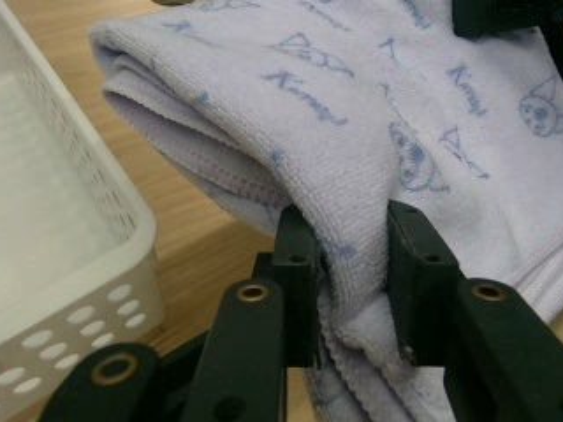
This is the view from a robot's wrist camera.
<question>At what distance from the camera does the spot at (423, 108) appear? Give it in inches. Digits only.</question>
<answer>5.3</answer>
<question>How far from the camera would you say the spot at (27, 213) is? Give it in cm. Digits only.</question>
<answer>24.2</answer>
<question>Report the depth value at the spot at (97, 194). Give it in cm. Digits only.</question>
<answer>21.9</answer>
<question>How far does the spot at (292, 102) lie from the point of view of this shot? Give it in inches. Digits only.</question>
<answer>3.7</answer>
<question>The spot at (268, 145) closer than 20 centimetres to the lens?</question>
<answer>Yep.</answer>
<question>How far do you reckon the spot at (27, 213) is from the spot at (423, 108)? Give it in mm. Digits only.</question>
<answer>235</answer>
